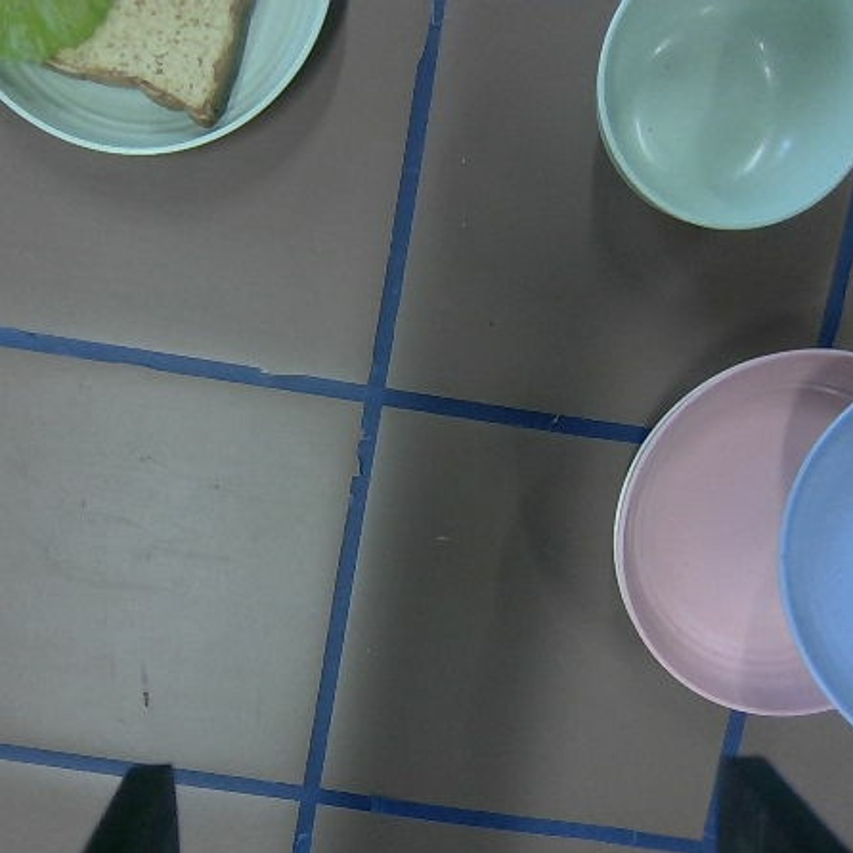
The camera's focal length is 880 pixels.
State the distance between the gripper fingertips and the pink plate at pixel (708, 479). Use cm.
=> 37.9 cm.
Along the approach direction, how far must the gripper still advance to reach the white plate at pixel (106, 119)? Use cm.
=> 32.5 cm.
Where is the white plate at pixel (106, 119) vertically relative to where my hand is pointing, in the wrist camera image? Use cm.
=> Up by 20.4 cm.
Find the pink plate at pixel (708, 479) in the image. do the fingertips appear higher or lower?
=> Lower.
